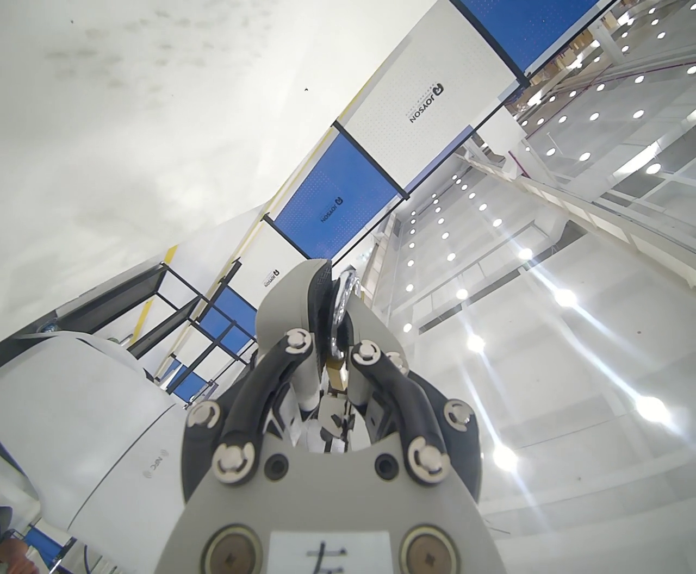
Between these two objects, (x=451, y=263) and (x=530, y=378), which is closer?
(x=530, y=378)

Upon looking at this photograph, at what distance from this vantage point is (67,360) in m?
0.358

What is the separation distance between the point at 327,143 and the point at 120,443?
10.173 ft

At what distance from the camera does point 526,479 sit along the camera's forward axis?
6.069m

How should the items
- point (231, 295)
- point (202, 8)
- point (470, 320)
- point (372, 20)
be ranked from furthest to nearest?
point (470, 320)
point (231, 295)
point (372, 20)
point (202, 8)

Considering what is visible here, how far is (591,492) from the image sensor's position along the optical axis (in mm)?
4936

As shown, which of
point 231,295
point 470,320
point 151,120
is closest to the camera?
point 151,120

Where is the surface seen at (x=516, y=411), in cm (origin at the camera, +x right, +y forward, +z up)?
(490.3, 694.5, -343.4)

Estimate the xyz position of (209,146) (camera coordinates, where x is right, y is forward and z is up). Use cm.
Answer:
(-12.7, 24.8, 13.8)

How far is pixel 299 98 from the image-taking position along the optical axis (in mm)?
318

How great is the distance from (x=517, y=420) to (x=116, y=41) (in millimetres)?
9163

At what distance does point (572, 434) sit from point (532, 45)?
772.7 cm

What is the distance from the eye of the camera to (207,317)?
4875mm

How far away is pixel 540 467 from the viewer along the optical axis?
596.1cm

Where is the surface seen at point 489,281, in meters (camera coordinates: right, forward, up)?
(5.308, 9.107, 0.216)

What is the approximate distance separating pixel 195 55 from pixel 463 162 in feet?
45.300

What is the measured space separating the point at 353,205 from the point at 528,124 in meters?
11.971

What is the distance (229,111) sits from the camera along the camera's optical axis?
229 millimetres

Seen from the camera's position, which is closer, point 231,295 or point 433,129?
point 433,129

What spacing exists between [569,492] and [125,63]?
877.6 centimetres

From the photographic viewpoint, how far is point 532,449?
6.266m

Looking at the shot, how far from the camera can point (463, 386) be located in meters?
8.140
